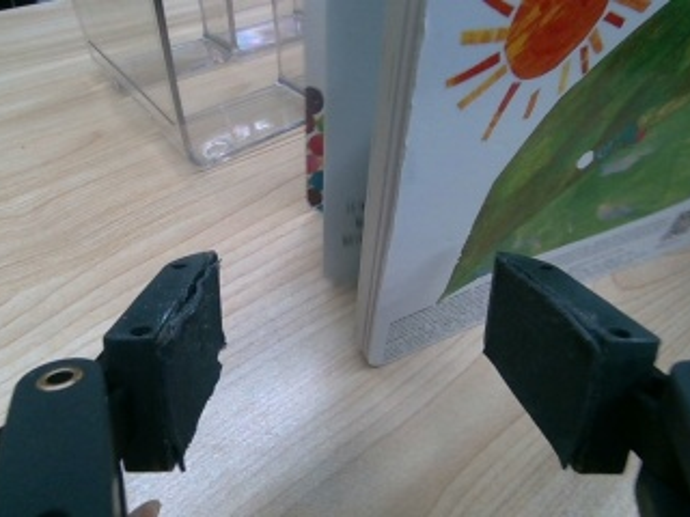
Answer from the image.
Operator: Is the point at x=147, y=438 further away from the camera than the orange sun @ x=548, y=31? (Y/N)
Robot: N.
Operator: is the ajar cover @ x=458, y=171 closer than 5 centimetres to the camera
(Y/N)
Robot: N.
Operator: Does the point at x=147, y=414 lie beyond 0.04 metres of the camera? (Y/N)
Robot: Y.
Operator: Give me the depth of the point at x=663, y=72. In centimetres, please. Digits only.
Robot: 12.7
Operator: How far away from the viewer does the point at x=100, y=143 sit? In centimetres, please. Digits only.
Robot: 23.3
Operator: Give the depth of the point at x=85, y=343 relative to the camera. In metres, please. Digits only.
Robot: 0.152
